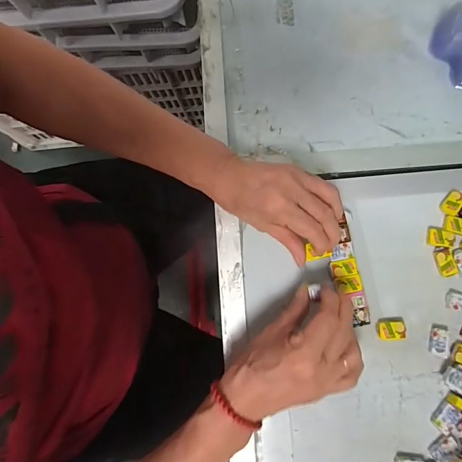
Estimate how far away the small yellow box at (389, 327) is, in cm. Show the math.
Edges: (375, 329), (406, 329)
Physical size ≈ 3.1 cm
Size in pixels = 406 − 375 = 31 px
Focal length ≈ 350 px
Distance from the camera = focal length × physical size ÷ size in pixels = 350 × 3.1 ÷ 31 = 35.0 cm
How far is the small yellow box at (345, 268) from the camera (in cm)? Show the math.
Edges: (331, 271), (357, 266)
Physical size ≈ 2.7 cm
Size in pixels = √((357 − 331)² + (271 − 266)²) = 26 px
Distance from the camera = focal length × physical size ÷ size in pixels = 350 × 2.7 ÷ 26 = 36.3 cm
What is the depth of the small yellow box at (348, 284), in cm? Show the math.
Edges: (337, 288), (362, 282)
Physical size ≈ 2.6 cm
Size in pixels = √((362 − 337)² + (288 − 282)²) = 26 px
Distance from the camera = focal length × physical size ÷ size in pixels = 350 × 2.6 ÷ 26 = 35.0 cm
